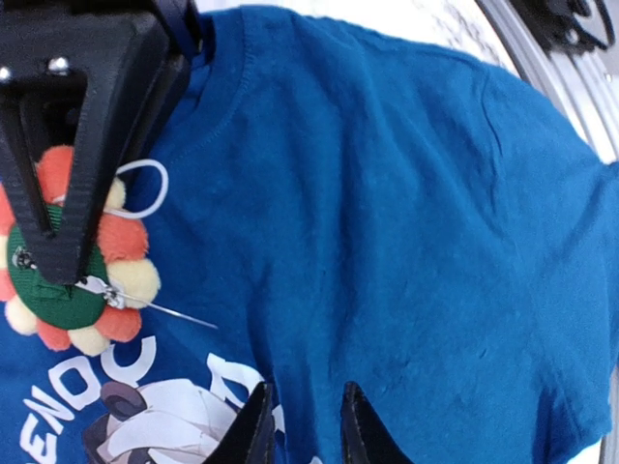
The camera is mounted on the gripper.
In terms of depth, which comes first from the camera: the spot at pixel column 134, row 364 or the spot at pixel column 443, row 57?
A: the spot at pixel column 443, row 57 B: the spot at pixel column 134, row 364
B
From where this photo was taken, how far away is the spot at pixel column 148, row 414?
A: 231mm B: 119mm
B
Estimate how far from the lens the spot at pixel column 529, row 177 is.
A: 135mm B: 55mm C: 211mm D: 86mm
A
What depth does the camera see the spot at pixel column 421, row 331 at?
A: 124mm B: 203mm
A
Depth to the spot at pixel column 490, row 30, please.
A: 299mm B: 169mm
B
